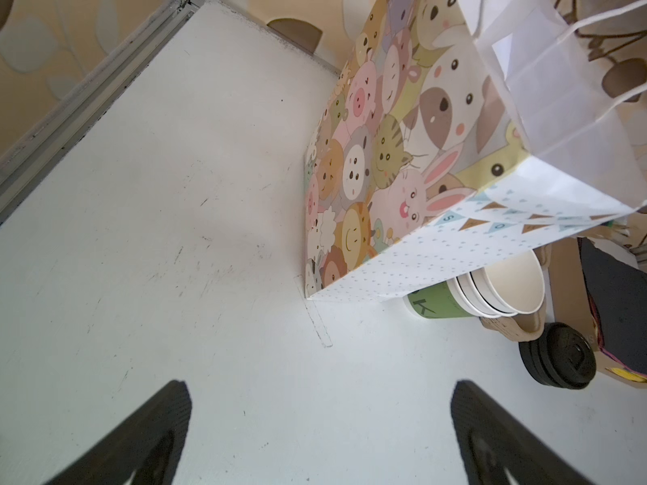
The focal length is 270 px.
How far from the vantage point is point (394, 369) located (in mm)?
347

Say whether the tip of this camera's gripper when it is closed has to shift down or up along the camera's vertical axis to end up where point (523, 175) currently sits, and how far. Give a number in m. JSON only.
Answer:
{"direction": "up", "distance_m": 0.078}

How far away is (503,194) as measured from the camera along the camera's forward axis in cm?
12.8

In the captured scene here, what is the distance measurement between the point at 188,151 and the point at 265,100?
0.489 feet

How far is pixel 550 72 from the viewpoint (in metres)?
0.219

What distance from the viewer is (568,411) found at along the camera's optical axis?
0.428m

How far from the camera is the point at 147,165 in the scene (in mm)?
323

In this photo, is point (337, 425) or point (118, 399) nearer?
point (118, 399)

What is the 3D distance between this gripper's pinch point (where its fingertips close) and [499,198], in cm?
11.8

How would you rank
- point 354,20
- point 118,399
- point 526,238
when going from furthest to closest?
point 354,20, point 118,399, point 526,238

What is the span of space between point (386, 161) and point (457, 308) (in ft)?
0.646

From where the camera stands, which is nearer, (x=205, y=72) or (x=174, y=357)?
(x=174, y=357)

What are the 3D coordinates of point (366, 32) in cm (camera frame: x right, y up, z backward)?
(4.0, 18.3, -25.3)

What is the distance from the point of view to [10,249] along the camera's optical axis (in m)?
0.250

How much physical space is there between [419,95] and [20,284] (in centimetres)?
36.2

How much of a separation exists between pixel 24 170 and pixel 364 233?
0.369 m

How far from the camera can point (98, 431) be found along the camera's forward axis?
23.0 cm

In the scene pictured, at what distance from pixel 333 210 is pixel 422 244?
0.363ft

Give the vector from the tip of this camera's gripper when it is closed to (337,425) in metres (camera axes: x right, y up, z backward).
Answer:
(0.017, -0.139, -0.206)

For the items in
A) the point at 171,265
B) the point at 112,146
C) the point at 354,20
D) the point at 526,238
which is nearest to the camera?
the point at 526,238

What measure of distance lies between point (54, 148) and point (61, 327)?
0.193m

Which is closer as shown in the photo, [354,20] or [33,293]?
[33,293]

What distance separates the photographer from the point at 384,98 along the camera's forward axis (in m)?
0.204

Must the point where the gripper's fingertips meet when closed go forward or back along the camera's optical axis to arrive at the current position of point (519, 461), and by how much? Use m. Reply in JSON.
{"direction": "back", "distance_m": 0.030}

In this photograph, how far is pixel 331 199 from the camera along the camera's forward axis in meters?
0.284

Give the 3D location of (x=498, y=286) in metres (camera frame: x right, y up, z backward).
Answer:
(0.169, -0.040, -0.261)

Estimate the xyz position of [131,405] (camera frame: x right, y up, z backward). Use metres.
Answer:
(-0.173, -0.137, -0.243)
